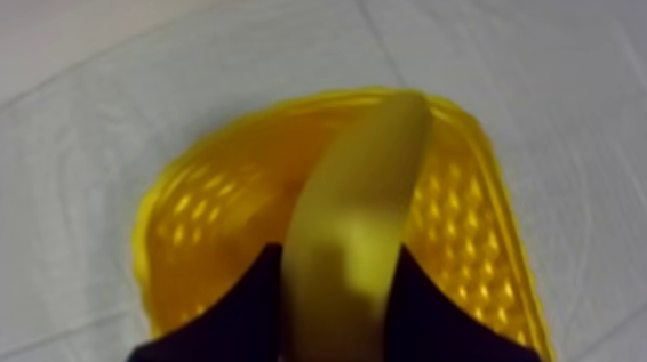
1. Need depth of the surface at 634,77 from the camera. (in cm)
33.6
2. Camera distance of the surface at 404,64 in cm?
32.6
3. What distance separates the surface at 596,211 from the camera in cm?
31.2
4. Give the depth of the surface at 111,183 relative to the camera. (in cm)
30.2
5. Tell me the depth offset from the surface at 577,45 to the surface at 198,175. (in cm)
-13.0
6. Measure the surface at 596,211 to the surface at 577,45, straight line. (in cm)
15.1
